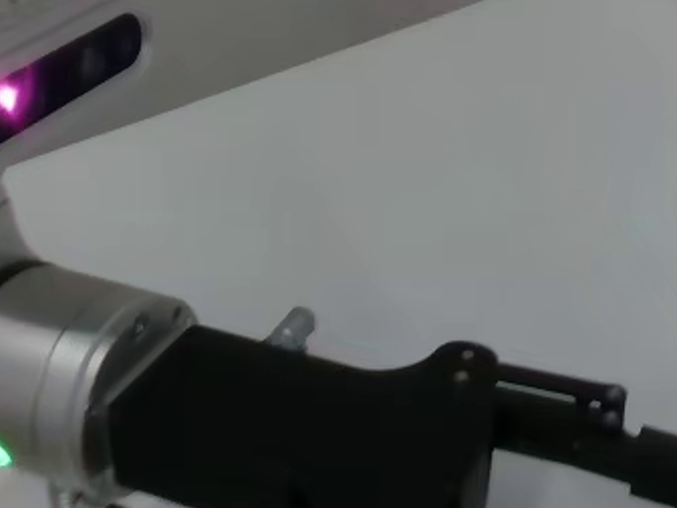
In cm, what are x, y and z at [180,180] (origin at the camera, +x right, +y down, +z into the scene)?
(-8.9, -4.2, 70.3)

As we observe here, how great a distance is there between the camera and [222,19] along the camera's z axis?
5.265ft

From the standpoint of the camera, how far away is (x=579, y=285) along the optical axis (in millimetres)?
554

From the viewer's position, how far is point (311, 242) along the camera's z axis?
627 millimetres

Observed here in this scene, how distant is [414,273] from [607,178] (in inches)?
4.47

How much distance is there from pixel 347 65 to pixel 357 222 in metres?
0.172

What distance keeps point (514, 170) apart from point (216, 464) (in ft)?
1.150

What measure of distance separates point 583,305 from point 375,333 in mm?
95

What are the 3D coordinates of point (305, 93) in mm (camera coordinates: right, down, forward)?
(-21, -99, 753)

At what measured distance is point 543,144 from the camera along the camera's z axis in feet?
2.129

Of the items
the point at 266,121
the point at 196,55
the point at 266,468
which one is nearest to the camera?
the point at 266,468

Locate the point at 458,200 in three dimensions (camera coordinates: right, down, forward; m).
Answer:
(0.062, -0.027, 0.628)

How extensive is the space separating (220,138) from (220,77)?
0.948m

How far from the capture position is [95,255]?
2.177 feet

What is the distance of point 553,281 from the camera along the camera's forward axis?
560 mm

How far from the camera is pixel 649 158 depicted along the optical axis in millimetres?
616

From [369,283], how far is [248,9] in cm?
107.5

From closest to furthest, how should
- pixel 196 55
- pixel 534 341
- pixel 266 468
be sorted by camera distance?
1. pixel 266 468
2. pixel 534 341
3. pixel 196 55

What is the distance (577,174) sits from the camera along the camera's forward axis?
2.036 ft

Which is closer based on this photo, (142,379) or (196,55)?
(142,379)

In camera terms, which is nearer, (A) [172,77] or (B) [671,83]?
(B) [671,83]

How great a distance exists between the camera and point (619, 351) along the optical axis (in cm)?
51.4

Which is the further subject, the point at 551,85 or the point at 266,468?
the point at 551,85
